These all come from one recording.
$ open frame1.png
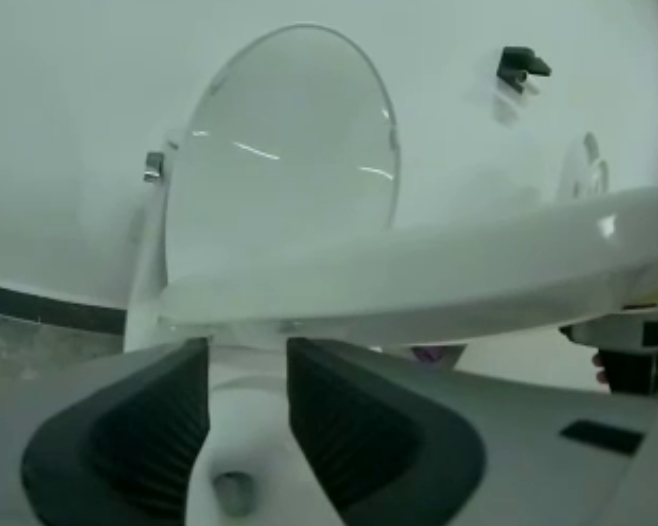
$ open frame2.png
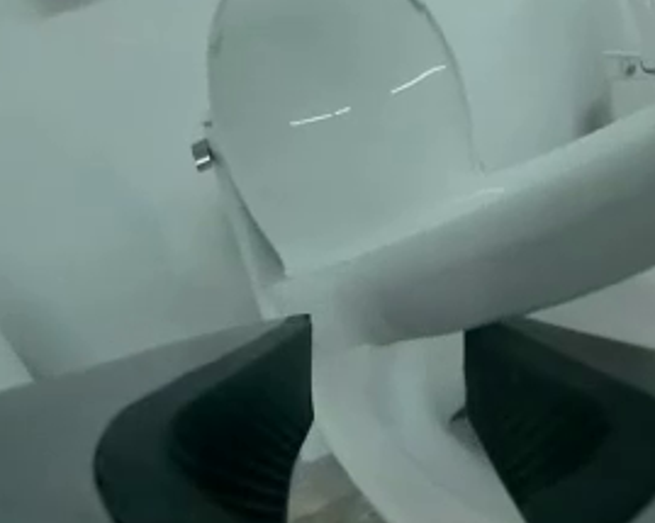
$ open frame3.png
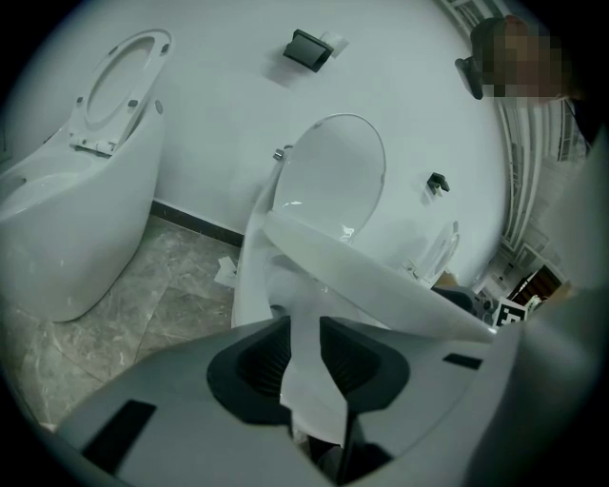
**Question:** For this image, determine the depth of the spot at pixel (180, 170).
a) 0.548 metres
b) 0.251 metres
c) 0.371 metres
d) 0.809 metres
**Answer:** a) 0.548 metres

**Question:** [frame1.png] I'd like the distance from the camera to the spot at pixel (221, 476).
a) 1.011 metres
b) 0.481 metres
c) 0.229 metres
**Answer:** b) 0.481 metres

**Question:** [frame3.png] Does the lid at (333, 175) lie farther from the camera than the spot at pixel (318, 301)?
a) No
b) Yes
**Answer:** a) No

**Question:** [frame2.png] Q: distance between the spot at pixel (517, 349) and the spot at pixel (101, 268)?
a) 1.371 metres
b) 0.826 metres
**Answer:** b) 0.826 metres

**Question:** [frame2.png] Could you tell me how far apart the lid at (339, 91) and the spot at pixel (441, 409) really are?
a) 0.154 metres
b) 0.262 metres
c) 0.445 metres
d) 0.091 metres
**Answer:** c) 0.445 metres

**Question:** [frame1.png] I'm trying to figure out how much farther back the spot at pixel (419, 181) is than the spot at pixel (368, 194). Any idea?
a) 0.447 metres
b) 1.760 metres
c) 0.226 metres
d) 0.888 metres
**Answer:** a) 0.447 metres

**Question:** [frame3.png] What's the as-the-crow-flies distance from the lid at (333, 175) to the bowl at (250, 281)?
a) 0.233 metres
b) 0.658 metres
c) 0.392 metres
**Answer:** c) 0.392 metres

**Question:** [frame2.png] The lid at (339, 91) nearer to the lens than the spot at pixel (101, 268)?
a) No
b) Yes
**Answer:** b) Yes

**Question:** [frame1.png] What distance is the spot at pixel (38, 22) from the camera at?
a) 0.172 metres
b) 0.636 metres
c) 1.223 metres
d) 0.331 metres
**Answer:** d) 0.331 metres

